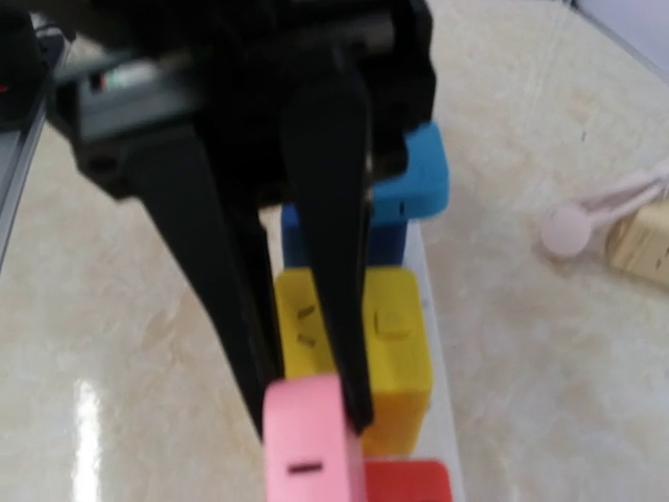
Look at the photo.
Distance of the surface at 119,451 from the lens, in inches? 9.8 inches or so.
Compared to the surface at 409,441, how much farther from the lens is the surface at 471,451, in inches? My estimate is 1.4 inches.
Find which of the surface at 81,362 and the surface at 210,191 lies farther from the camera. The surface at 81,362 is further away.
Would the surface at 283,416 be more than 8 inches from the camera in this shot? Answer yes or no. No
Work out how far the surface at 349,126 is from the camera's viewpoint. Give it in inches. I'd say 4.4 inches.
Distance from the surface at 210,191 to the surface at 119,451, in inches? About 7.7 inches.
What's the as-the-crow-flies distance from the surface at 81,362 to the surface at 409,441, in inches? Approximately 7.4 inches.
